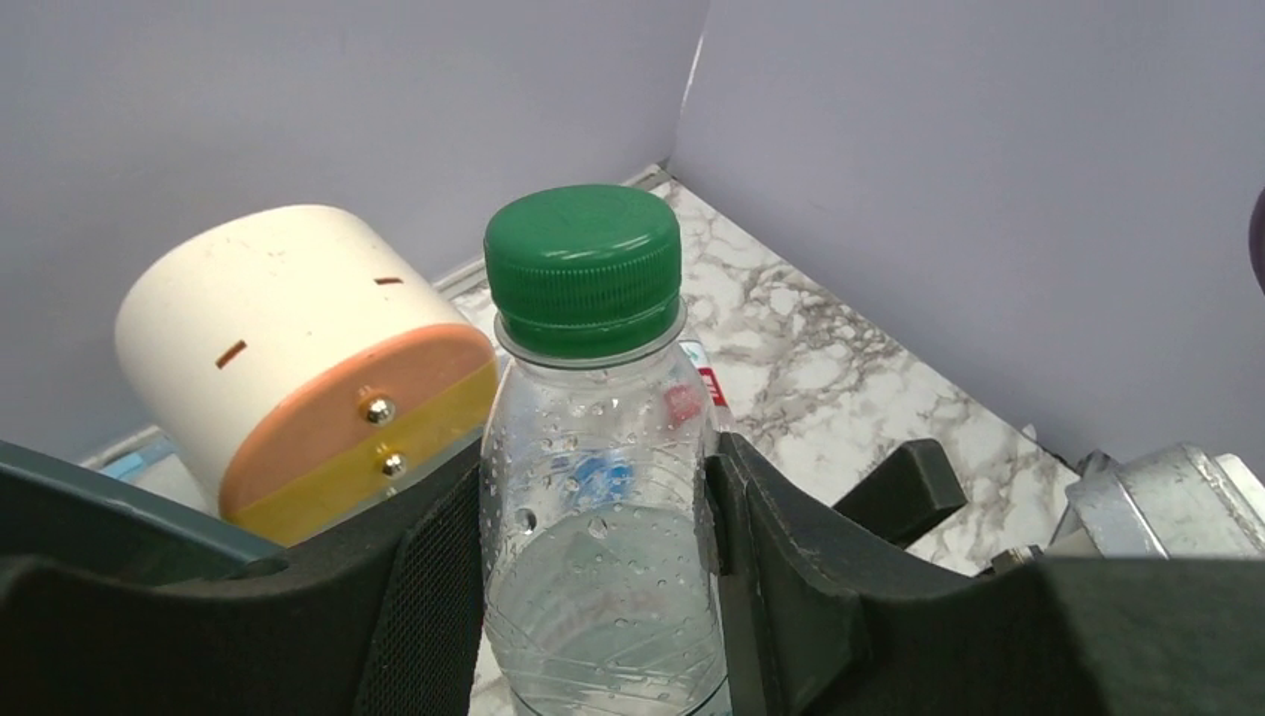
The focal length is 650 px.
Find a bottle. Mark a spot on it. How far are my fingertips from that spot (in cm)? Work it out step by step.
Where the fingertips would meet: pixel (606, 446), depth ≈ 14.9 cm
Bottle: pixel (598, 622), depth ≈ 12.0 cm
Ahead = object depth - fingertip depth = 12.0 - 14.9 = -2.9 cm
Right of the fingertips ≈ 0.0 cm
Down from the fingertips ≈ 2.9 cm
Distance = sqrt(ahead^2 + right^2 + down^2) = sqrt((-2.9)^2 + 0.0^2 + 2.9^2) = 4.1 cm
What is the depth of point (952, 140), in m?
0.761
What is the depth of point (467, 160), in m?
0.712
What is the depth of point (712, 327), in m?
0.847
